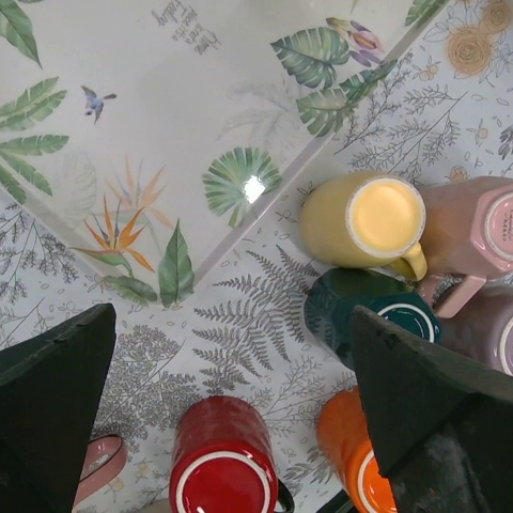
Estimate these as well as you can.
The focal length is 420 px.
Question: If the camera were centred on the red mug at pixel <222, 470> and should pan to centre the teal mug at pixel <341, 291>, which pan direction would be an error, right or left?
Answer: left

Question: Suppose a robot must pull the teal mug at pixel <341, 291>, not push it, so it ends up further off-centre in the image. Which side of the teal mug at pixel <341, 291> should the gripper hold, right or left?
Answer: right

